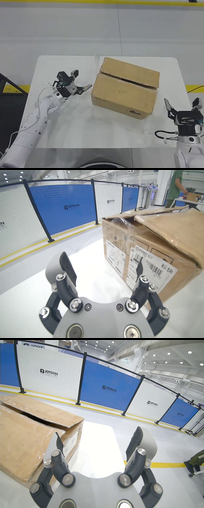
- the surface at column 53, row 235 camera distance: 6 ft.
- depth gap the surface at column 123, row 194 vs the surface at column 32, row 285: 8 ft.
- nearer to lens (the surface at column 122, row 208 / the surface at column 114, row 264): The surface at column 114, row 264.
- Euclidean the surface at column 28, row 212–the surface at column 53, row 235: 2 ft.
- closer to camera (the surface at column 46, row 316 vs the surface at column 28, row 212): The surface at column 46, row 316.
